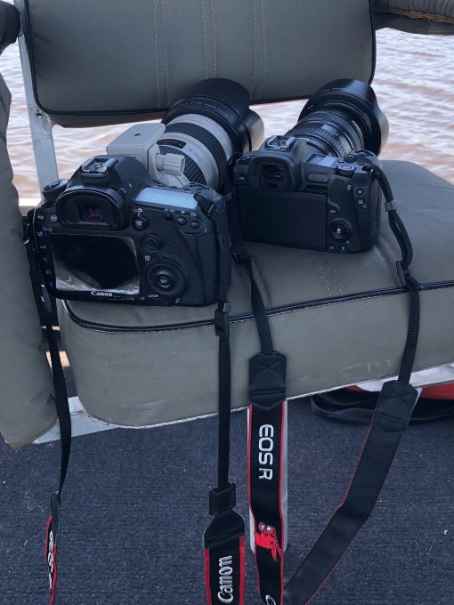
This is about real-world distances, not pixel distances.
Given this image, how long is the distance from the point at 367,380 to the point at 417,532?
0.43m

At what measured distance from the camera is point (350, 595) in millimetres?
996

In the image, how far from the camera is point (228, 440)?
0.76 metres

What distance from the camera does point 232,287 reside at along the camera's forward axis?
2.44ft

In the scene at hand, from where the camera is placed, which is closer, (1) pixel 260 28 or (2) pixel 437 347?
(2) pixel 437 347

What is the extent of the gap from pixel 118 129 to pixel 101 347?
2.82 metres

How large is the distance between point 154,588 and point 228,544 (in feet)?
0.92

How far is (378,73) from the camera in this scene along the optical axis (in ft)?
12.1

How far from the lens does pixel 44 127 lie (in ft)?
3.60

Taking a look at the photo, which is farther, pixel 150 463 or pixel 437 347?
pixel 150 463

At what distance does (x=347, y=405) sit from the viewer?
52.3 inches

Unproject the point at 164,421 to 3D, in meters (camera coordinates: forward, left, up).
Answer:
(0.74, 0.07, -0.13)

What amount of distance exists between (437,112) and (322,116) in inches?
99.6

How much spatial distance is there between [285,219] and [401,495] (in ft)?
2.00

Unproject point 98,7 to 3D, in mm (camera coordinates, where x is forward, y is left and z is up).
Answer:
(1002, 191, 437)

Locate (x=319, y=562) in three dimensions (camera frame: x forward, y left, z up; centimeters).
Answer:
(87, -12, -32)

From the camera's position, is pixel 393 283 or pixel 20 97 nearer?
pixel 393 283

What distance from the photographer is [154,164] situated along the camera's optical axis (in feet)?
2.45

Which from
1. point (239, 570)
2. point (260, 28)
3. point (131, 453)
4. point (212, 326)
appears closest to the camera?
point (212, 326)

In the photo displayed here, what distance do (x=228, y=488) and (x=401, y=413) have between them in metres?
0.21

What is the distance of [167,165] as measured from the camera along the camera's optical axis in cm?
75

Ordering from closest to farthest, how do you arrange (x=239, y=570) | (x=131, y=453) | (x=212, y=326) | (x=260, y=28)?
(x=212, y=326) → (x=239, y=570) → (x=260, y=28) → (x=131, y=453)

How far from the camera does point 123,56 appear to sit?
3.41ft
